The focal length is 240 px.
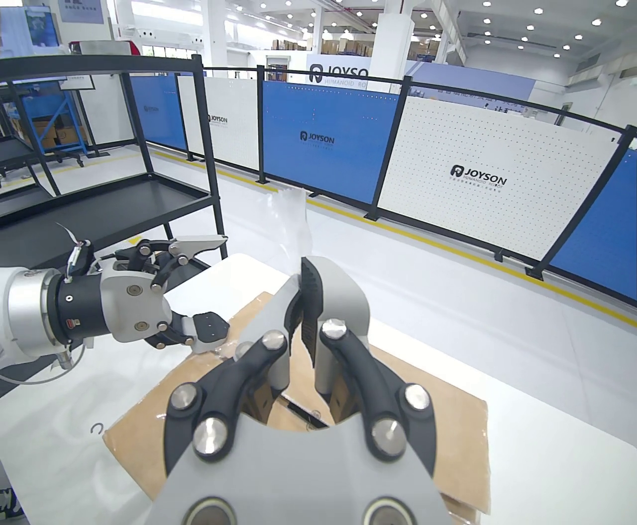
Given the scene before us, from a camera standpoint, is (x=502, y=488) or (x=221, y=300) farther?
(x=221, y=300)

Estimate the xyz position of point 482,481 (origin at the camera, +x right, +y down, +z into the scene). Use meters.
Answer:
(0.145, 0.192, 0.191)

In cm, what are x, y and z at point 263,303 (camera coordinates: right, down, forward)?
(-7.2, 6.4, 33.5)

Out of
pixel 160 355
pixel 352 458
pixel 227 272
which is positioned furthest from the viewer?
pixel 227 272

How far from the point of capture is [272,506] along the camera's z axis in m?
0.045

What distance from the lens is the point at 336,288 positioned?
3.80 inches

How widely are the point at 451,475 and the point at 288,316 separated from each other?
0.231m

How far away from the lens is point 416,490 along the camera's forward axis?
4.8cm

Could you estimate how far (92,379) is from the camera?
38.0 cm

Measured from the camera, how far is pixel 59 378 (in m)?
0.371

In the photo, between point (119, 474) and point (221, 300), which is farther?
point (221, 300)

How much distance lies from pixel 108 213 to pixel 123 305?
553mm

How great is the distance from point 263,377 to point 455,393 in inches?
10.75

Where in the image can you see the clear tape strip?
[294, 219]

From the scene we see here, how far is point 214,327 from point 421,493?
292mm

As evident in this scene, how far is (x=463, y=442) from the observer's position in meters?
0.217

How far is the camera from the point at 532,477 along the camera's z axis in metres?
0.319

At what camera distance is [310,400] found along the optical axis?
239mm
